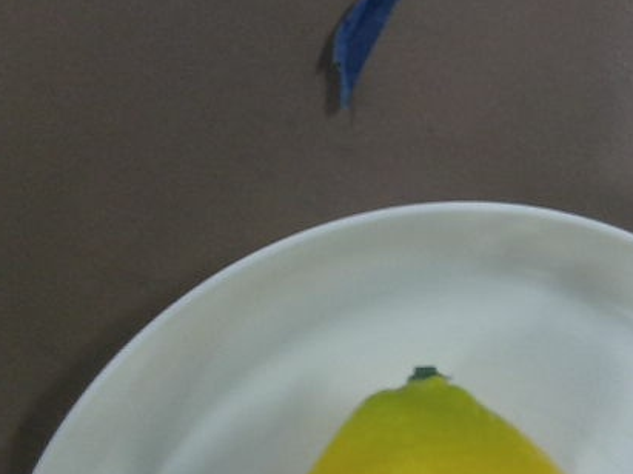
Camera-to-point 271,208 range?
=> 0.166 meters
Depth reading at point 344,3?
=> 0.166 meters
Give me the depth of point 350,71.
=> 0.166 meters
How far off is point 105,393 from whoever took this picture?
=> 0.146 meters
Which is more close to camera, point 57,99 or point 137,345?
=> point 137,345
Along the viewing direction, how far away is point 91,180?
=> 0.166 meters
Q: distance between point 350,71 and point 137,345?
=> 0.076 meters
